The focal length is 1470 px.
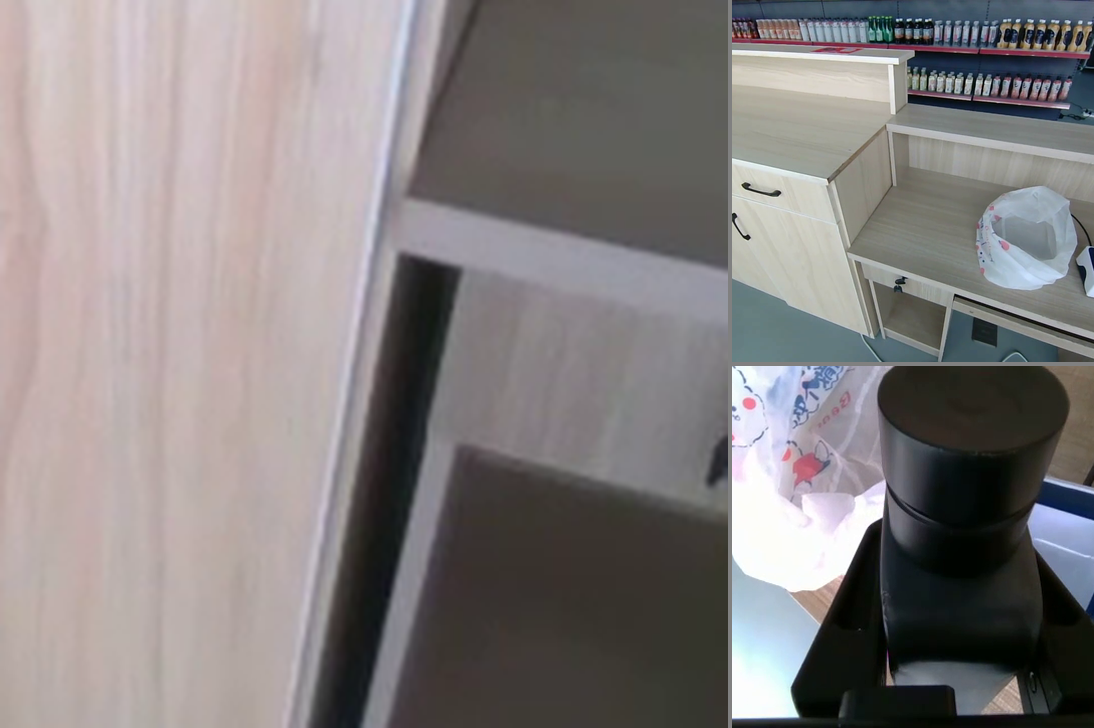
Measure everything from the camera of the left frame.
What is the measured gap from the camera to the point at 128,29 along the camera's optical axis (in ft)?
1.848

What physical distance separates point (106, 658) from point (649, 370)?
14.66 inches

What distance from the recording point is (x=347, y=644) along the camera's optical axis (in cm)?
88.1

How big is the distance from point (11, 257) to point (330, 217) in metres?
0.150

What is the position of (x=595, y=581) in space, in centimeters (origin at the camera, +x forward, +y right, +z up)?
(114.5, 17.1, -16.9)

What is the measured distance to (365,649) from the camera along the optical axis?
0.916m

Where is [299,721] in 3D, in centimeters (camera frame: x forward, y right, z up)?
(83.7, -3.8, -20.7)

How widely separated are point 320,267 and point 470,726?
1.741 ft

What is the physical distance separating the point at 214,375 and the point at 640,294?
7.56 inches

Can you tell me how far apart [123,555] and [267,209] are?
0.813ft

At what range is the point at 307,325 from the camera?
643mm

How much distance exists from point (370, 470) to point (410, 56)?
0.790 feet

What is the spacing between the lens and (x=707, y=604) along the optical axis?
114.3cm

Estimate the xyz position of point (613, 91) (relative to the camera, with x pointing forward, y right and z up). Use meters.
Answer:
(0.659, 0.102, 0.112)

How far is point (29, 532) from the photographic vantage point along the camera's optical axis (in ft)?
2.533

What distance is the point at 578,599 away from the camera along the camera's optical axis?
3.717 feet

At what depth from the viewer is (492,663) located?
1086 mm

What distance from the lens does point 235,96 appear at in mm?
574
